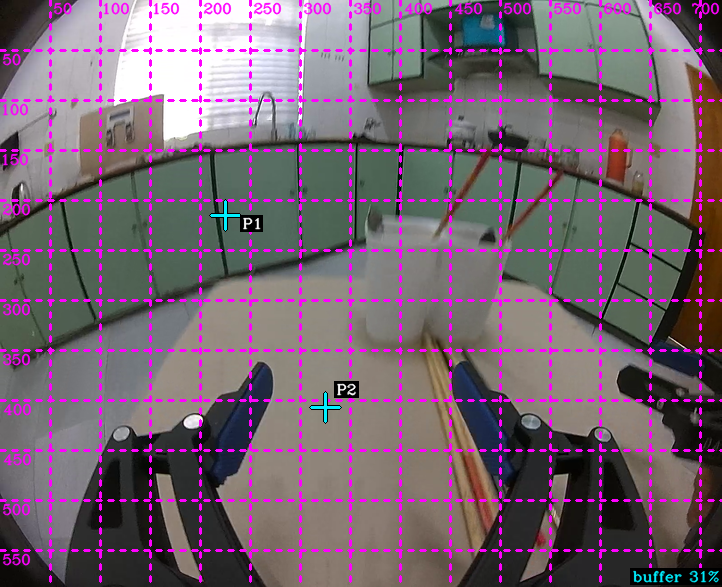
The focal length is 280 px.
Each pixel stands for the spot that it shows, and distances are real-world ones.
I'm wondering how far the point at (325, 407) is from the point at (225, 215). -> 1.399 meters.
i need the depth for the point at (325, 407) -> 0.228 meters.
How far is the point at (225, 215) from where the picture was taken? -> 1.316 meters.
